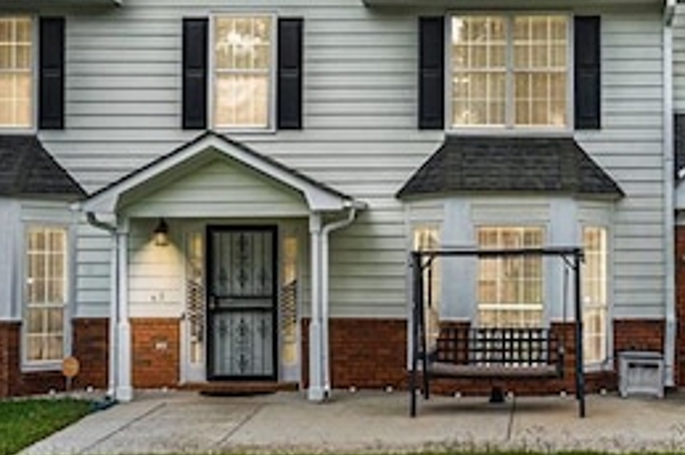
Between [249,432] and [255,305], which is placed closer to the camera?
[249,432]

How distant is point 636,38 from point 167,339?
748 centimetres

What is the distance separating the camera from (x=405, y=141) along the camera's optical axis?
41.9ft

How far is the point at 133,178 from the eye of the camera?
12061 millimetres

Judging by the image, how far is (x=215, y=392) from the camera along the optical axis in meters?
12.7

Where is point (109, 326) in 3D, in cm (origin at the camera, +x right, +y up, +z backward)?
(-304, -133, -1326)

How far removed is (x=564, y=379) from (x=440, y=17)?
5.09 m

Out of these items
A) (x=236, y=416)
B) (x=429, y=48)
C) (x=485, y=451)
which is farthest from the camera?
(x=429, y=48)

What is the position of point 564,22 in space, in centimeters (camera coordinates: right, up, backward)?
(299, 276, -1246)

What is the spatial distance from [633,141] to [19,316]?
8314 millimetres

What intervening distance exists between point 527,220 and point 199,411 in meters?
4.58

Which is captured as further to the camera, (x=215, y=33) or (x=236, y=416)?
(x=215, y=33)

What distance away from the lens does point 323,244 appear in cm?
1193

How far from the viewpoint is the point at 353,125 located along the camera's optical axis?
42.5 ft

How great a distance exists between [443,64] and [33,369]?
263 inches

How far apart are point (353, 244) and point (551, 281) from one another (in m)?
2.74

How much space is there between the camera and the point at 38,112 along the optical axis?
13535mm

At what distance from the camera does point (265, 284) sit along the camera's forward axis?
13203mm

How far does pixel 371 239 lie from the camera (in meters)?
12.8

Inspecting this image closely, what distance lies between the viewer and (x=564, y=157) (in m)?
12.1

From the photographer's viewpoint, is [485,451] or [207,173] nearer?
[485,451]

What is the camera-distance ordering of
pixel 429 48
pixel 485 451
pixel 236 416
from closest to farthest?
pixel 485 451
pixel 236 416
pixel 429 48

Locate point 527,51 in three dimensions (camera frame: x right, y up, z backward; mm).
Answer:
(2514, 2377, -12594)
